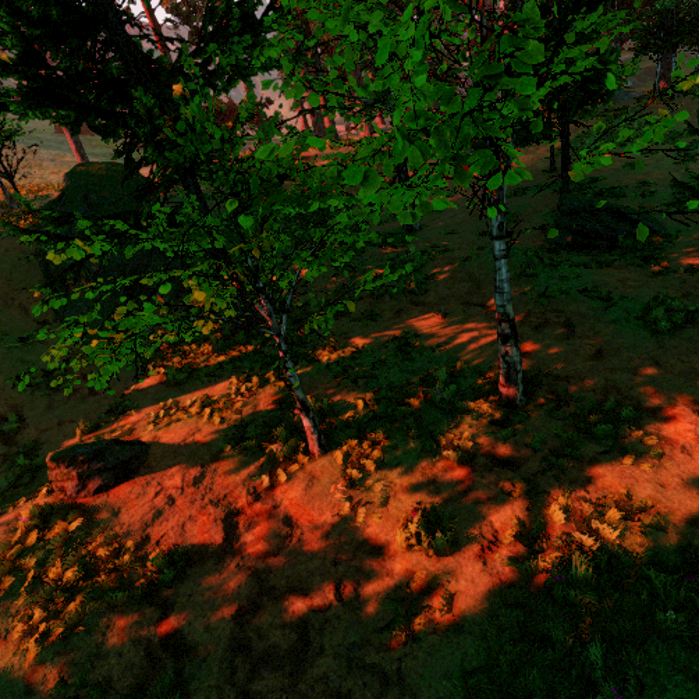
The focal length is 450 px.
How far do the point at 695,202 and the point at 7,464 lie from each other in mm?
12959

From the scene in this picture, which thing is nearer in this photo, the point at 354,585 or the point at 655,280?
the point at 354,585

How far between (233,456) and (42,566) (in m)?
2.93

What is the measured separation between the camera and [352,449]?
7.39 metres

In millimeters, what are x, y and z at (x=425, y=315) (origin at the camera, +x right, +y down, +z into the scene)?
(1897, -841, 10962)

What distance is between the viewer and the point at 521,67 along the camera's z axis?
319 centimetres

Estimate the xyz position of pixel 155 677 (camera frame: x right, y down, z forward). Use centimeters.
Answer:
(-213, 361, 496)

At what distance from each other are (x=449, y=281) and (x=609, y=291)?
385 cm

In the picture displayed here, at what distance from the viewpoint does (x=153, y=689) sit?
190 inches

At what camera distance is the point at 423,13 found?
252cm

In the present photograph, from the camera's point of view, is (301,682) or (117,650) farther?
(117,650)

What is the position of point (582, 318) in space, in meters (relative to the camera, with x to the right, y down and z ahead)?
(4.72, -0.63, 8.83)

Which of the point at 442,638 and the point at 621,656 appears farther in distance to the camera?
the point at 442,638

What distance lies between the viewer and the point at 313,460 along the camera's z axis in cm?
739

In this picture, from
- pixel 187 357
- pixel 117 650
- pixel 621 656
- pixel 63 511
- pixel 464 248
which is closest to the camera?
pixel 621 656

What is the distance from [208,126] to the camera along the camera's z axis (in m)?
5.28

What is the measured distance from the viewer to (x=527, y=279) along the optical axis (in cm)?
1050

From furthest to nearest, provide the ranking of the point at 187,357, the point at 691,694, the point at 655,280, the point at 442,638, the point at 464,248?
the point at 464,248 > the point at 187,357 > the point at 655,280 > the point at 442,638 > the point at 691,694

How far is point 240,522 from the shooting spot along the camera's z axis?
662 centimetres

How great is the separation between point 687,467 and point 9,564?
8957 millimetres

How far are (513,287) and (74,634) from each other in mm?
10035

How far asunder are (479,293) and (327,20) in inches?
296

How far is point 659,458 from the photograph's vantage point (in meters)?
5.57
